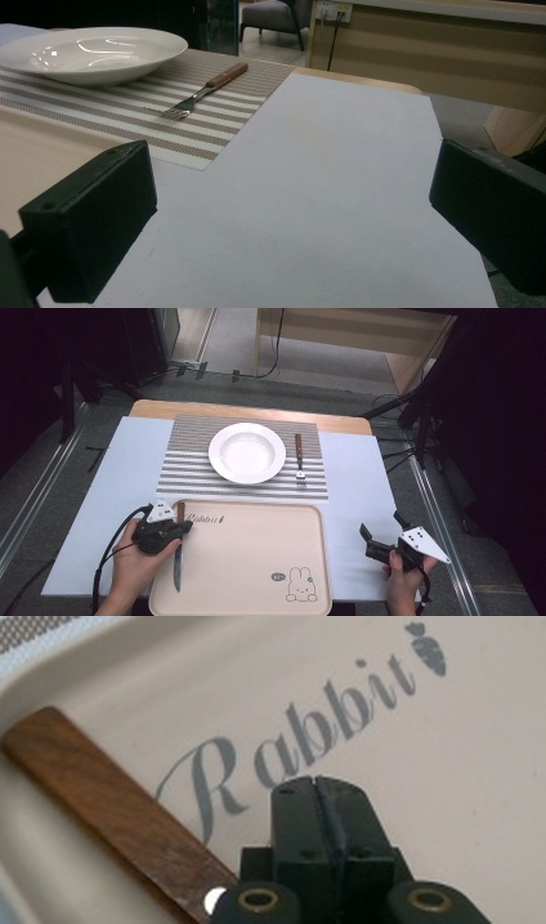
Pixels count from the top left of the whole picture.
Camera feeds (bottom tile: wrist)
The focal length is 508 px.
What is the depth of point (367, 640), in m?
0.146
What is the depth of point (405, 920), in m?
0.069
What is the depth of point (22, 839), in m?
0.109
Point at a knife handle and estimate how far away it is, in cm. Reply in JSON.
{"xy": [103, 803], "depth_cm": 11.2}
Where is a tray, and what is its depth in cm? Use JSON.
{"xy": [526, 769], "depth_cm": 13.2}
